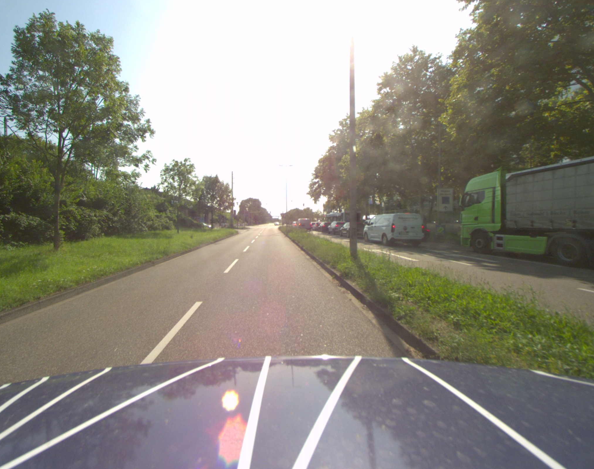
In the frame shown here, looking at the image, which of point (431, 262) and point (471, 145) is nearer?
point (431, 262)

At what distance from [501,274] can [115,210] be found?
2081 centimetres

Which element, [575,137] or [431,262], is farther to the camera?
[575,137]

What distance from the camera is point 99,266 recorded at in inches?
333

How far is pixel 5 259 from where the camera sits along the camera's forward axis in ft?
27.9

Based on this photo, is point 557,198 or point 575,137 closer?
point 557,198

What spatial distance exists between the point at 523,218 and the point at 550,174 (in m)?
1.76

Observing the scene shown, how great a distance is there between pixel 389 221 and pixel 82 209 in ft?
58.1

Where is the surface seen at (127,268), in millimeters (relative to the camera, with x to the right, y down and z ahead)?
(-5687, 1150, 8323)

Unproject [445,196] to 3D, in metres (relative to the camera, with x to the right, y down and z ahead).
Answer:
(11.66, -3.14, 22.77)

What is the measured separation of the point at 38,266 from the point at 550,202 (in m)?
17.7

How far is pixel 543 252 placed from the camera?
10.6 meters

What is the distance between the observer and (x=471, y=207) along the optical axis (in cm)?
1403

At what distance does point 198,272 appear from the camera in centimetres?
875

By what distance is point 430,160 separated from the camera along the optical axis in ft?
80.3

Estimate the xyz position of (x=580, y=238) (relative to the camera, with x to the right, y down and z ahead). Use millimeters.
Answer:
(9008, 93, 9692)

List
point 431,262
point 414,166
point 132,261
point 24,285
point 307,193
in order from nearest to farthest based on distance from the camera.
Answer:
point 24,285 → point 132,261 → point 431,262 → point 414,166 → point 307,193

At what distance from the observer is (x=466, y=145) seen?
15.5 meters

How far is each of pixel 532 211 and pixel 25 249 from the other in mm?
20486

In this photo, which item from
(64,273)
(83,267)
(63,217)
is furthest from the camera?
(63,217)

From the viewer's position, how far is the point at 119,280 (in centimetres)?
733

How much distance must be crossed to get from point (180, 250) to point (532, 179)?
1534 centimetres

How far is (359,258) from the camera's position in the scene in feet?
27.8
